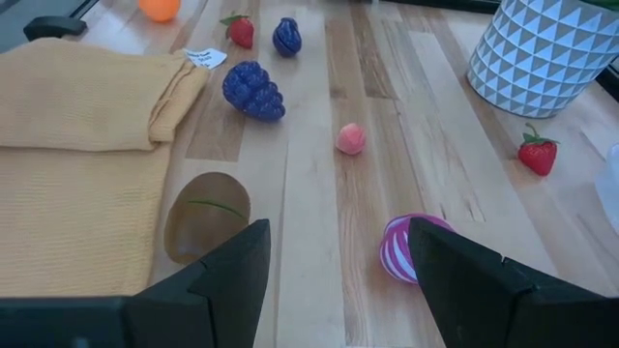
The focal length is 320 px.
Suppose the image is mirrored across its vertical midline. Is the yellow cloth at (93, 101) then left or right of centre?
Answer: right
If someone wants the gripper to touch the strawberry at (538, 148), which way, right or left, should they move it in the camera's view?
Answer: right
